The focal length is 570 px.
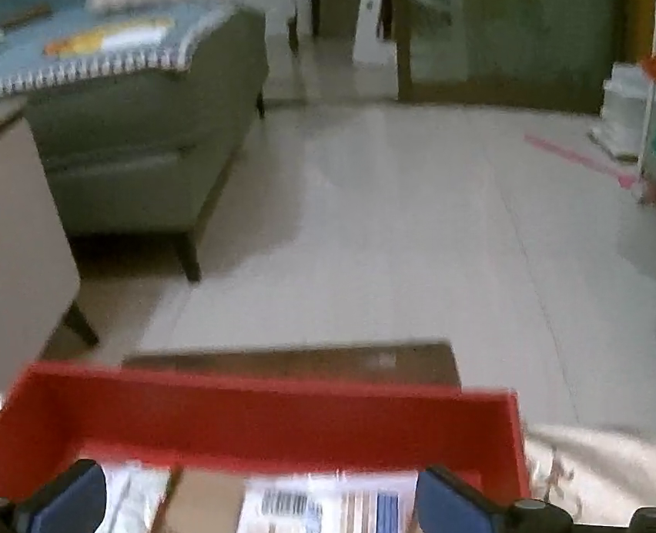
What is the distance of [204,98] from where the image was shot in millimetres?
812

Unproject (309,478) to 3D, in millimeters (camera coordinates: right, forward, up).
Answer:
(-9, 300, -116)

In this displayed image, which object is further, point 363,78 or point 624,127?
point 363,78

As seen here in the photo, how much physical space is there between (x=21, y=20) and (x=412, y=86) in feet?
3.82

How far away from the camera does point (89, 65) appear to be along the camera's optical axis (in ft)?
2.33

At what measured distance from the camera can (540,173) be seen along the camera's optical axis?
1.30m

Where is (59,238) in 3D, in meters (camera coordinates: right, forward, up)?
(-0.367, 0.731, 0.046)

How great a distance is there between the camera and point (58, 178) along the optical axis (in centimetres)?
79.5

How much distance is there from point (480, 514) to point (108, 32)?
0.92 meters

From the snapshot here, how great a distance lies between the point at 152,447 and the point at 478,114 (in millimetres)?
1528

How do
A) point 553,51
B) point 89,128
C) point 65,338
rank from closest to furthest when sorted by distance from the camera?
point 89,128 → point 65,338 → point 553,51

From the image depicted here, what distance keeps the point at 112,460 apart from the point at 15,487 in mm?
69

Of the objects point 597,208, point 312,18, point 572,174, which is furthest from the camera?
point 312,18

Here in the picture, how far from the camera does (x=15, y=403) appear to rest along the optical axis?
28.9cm

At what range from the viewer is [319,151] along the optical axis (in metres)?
1.43

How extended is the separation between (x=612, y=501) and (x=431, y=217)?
86.7cm

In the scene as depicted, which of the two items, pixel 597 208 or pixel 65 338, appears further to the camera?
pixel 597 208

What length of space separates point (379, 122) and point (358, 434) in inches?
54.85

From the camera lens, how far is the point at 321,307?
908 millimetres

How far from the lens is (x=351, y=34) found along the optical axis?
8.469 feet

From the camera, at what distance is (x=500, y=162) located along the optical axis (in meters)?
1.35

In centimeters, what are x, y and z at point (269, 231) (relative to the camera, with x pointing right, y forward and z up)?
(-11.2, 111.2, 6.9)

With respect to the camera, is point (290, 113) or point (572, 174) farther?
point (290, 113)
